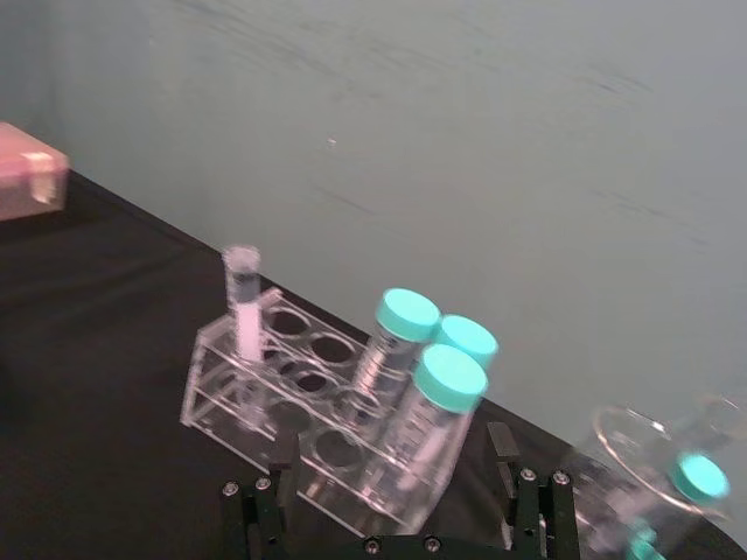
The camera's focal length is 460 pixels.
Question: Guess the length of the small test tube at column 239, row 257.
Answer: Approx. 2.5 in

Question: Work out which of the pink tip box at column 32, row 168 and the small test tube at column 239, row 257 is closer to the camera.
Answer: The small test tube

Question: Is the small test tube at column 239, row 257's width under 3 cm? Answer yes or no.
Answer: Yes

